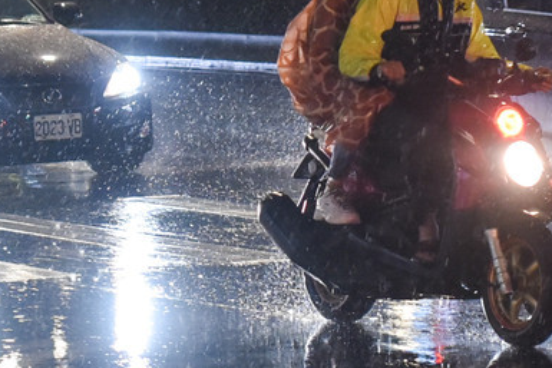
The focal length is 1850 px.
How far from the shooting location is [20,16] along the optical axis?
1424cm

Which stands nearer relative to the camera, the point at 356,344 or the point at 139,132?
the point at 356,344

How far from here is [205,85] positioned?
21.9 metres

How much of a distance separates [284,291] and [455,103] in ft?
6.55

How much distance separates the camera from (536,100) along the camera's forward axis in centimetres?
1198

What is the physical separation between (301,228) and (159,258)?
7.63ft

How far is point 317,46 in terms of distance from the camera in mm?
7567

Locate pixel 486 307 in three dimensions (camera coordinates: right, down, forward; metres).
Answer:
(0.84, 0.49, 7.31)

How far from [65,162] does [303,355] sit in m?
7.05

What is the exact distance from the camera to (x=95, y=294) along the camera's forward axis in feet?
28.7

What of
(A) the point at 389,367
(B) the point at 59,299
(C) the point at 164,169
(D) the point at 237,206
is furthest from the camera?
(C) the point at 164,169

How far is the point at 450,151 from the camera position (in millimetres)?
7071

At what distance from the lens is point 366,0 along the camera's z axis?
7.32 metres

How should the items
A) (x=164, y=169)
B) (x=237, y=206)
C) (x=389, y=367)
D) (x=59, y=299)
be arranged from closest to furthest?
(x=389, y=367) < (x=59, y=299) < (x=237, y=206) < (x=164, y=169)

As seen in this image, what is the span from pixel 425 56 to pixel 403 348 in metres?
1.17

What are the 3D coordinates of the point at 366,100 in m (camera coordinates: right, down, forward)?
(0.36, -0.33, 7.36)

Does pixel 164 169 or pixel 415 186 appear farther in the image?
pixel 164 169

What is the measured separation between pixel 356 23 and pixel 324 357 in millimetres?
1325

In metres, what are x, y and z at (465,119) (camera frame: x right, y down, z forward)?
(0.73, -0.25, 7.09)

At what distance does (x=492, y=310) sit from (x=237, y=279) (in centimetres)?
210

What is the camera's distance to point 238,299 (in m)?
8.56

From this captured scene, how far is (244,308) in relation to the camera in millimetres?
8338

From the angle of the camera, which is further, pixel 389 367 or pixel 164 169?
pixel 164 169
